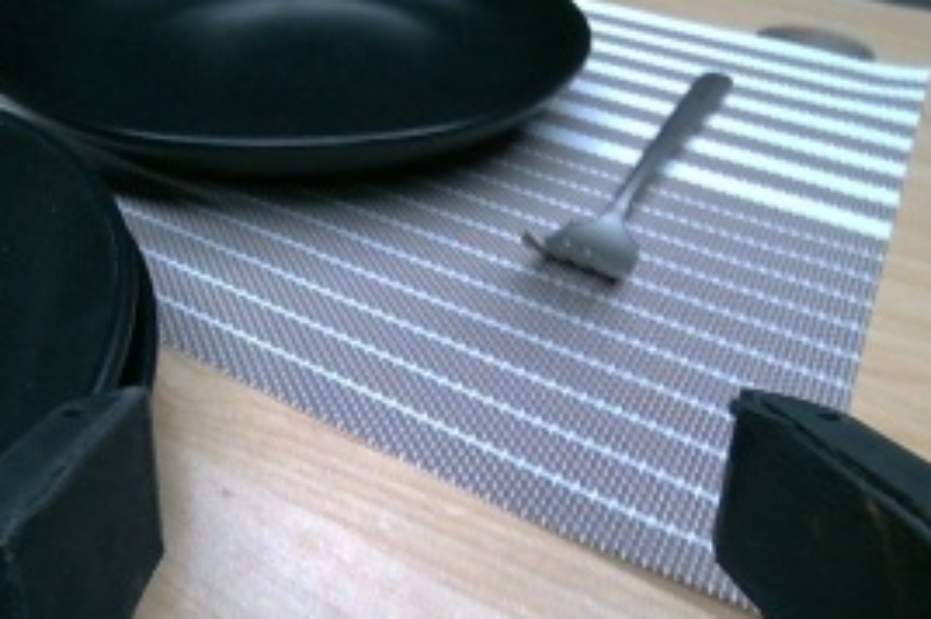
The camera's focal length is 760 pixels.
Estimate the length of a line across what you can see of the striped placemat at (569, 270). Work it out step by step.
Actual size ≈ 18.0 cm
Edges: (226, 184), (860, 343)
Size in pixels = √((860 - 226)² + (343 - 184)²) = 654 px
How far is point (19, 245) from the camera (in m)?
0.17
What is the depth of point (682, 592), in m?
0.14
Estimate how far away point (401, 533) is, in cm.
14.5
